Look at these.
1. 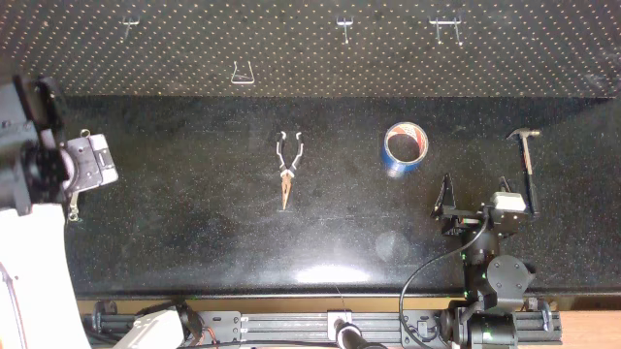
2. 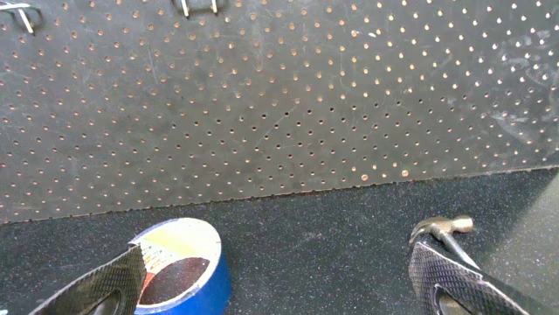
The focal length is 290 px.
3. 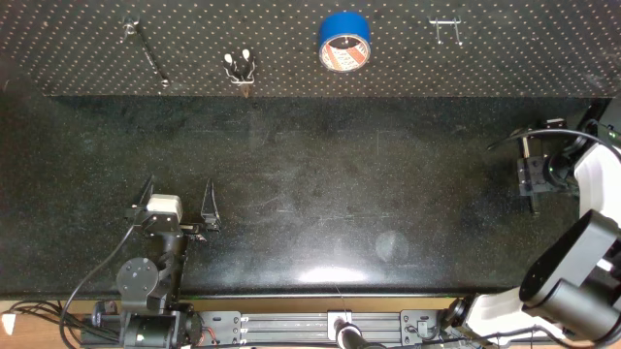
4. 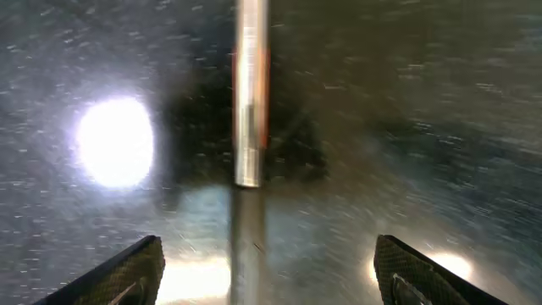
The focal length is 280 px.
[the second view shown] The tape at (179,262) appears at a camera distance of 28 centimetres.
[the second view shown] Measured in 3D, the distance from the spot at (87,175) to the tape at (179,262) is 17 centimetres.
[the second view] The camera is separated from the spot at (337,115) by 32 centimetres.
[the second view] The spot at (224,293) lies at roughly 23 centimetres from the camera.
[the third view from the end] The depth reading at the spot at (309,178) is 35 centimetres.
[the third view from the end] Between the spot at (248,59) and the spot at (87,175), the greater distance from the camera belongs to the spot at (87,175).
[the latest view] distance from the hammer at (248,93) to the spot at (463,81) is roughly 8 centimetres
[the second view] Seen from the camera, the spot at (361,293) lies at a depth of 23 centimetres.
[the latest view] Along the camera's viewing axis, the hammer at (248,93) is 10 centimetres out.
